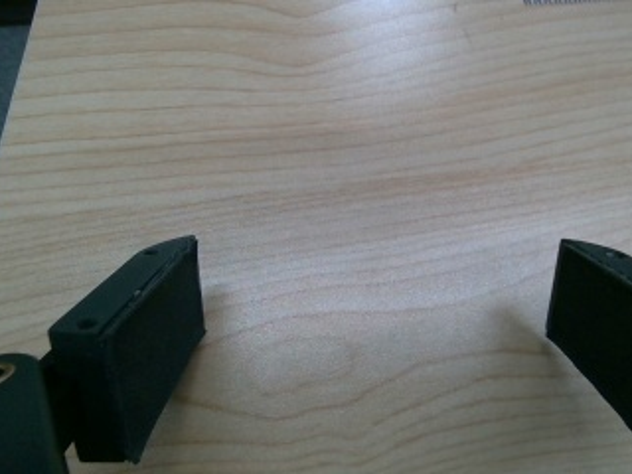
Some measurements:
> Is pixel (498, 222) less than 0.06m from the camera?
No
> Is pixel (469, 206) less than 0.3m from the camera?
Yes
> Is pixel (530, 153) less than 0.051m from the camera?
No
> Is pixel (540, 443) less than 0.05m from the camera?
No
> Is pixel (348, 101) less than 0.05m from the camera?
No
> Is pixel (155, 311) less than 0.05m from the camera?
No
